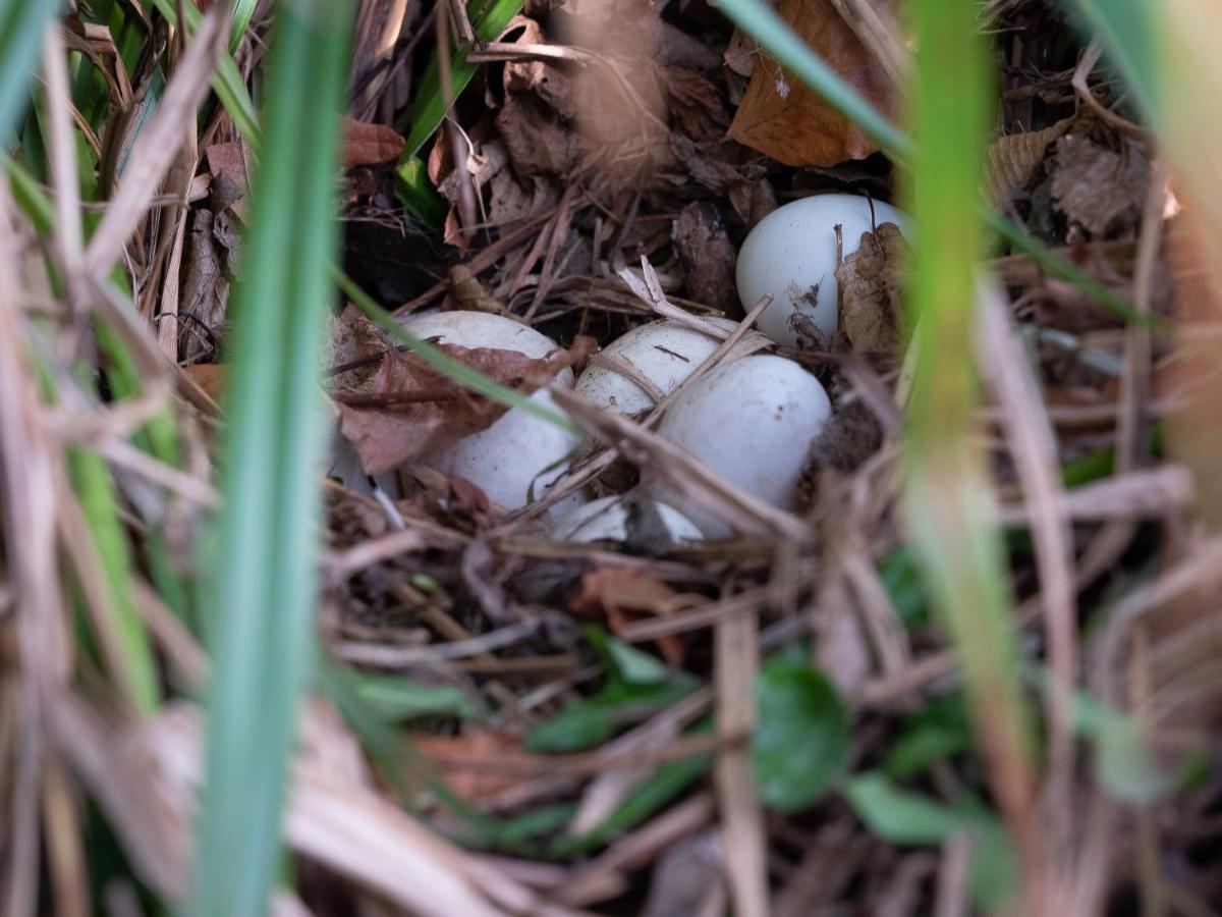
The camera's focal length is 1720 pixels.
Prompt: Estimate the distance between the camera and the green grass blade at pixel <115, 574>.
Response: 39.7 centimeters

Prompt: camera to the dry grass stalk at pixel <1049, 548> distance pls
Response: 38.9 centimeters

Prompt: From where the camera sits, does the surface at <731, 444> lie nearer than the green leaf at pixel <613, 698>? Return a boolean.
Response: False

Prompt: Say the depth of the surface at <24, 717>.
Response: 37.6 centimeters

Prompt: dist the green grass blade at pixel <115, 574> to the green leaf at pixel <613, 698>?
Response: 12.6 centimeters

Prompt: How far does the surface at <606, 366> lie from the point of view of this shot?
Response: 65.1 centimeters

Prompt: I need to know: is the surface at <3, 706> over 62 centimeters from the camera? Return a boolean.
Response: False

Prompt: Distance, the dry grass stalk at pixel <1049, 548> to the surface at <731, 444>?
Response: 17.3 centimeters

